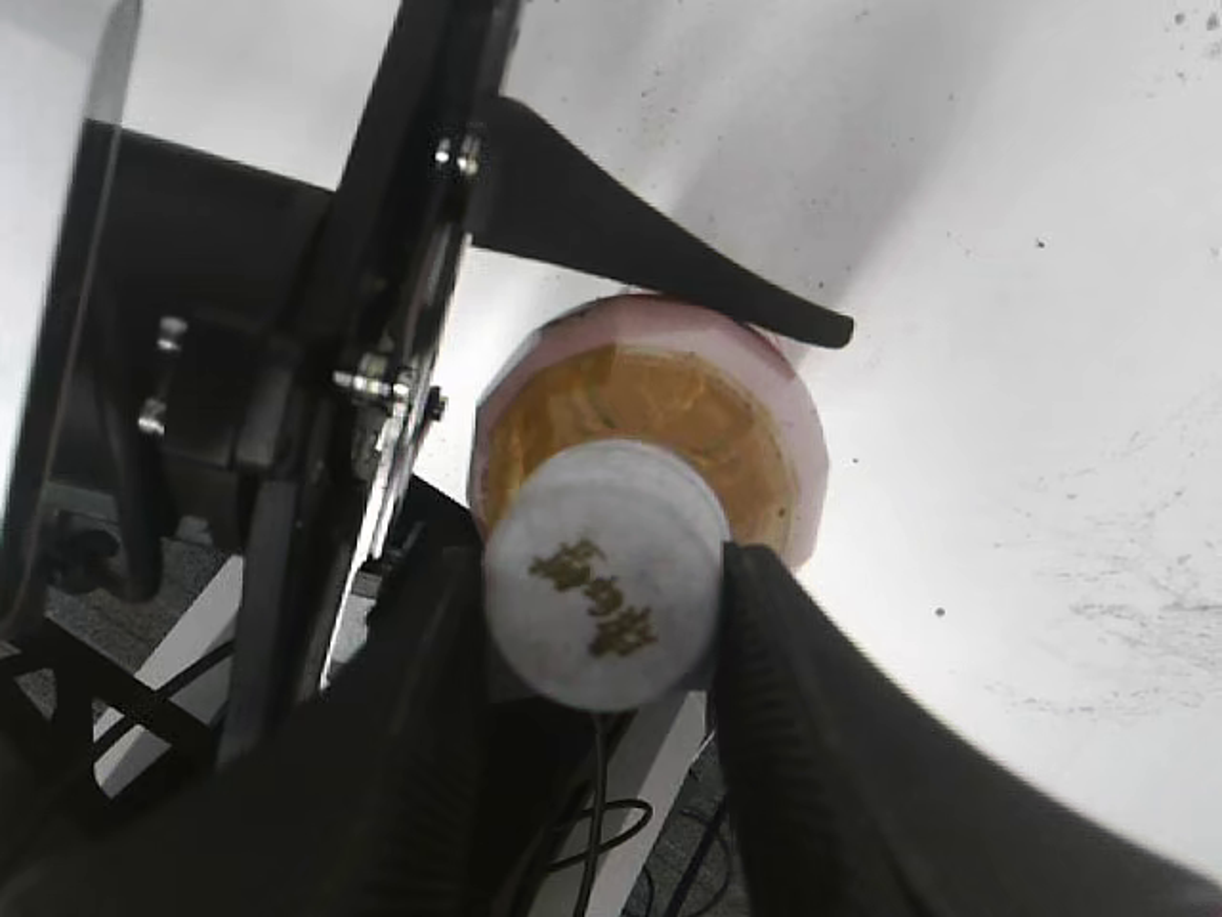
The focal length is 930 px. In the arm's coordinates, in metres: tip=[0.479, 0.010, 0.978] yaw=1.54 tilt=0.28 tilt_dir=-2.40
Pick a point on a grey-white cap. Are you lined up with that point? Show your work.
Grey-white cap: pixel (604, 553)
Going straight down, the gripper lands at: (607, 619)
Error right in the image ~ 0.002 m
Error up in the image ~ 0.012 m
Image right, in the arm's axes = (cos(yaw), sin(yaw)) = (cos(1.54), sin(1.54)) = (0.031, 1.000)
Image up, in the arm's axes = (-sin(yaw), cos(yaw)) = (-1.000, 0.031)
Move = error right * image right + error up * image up = 0.002 * (0.031, 1.000) + 0.012 * (-1.000, 0.031) = (-0.012, 0.002) m
Goal = tip + move = (0.479, 0.010) + (-0.012, 0.002) = (0.467, 0.012) m
Distance to move = sqrt((-0.012)**2 + 0.002**2) = 0.012 m
Lined up (within 0.02 m)? 0.012 < 0.02, so yes
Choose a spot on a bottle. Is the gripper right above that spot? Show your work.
Bottle: pixel (604, 425)
Going straight down, the gripper lands at: (607, 619)
Error right in the image ~ -0.005 m
Error up in the image ~ 0.020 m
Image right, in the arm's axes = (cos(yaw), sin(yaw)) = (cos(1.54), sin(1.54)) = (0.031, 1.000)
Image up, in the arm's axes = (-sin(yaw), cos(yaw)) = (-1.000, 0.031)
Move = error right * image right + error up * image up = -0.005 * (0.031, 1.000) + 0.020 * (-1.000, 0.031) = (-0.020, -0.004) m
Goal = tip + move = (0.479, 0.010) + (-0.020, -0.004) = (0.459, 0.006) m
Distance to move = sqrt((-0.020)**2 + (-0.004)**2) = 0.02040 m
Lined up (within 0.02 m)? 0.02040 >= 0.02, so no
